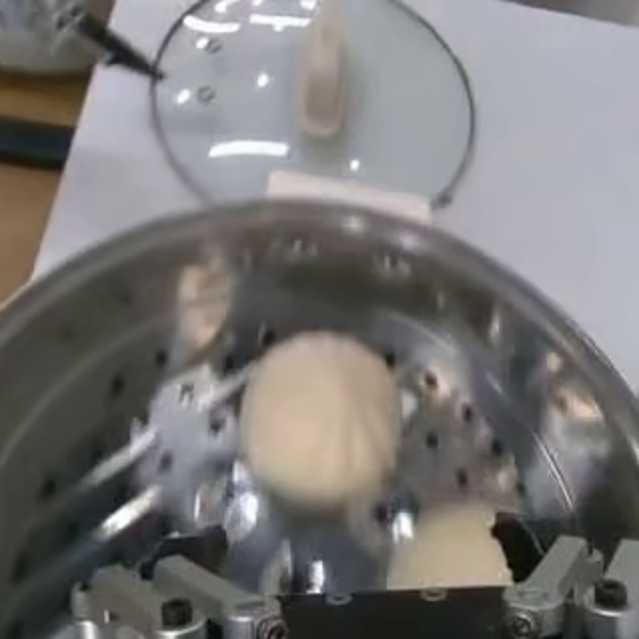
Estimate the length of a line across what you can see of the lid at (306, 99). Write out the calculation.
Real size ≈ 27.3 cm
Opposite edges: (152, 96), (473, 104)
Size in pixels = √((473 − 152)² + (104 − 96)²) = 321 px
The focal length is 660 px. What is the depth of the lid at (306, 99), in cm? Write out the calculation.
Distance from the camera = focal length × real size / size in pixels = 660 × 27.3 / 321 = 56.1 cm
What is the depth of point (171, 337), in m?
0.309
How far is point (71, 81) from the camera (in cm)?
156.5
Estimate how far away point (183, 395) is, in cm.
30.9
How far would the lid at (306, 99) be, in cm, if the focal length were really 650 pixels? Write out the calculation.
Distance from the camera = focal length × real size / size in pixels = 650 × 27.3 / 321 = 55.3 cm
